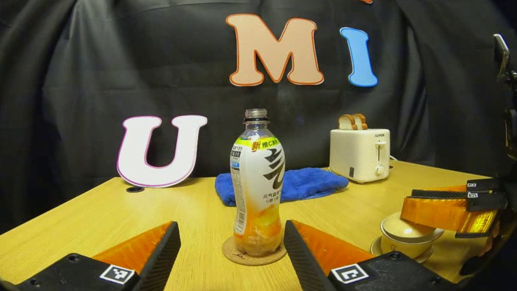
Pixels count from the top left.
What's the minimum gripper opening that fits around the bottle at (257,154)?
[A] 8.2cm
[B] 5.1cm
[C] 3.2cm
[D] 2.0cm
Answer:
[B]
camera to the round cork coaster at (235,255) distance pls
[A] 22.2cm
[B] 37.6cm
[C] 63.8cm
Answer:
[A]
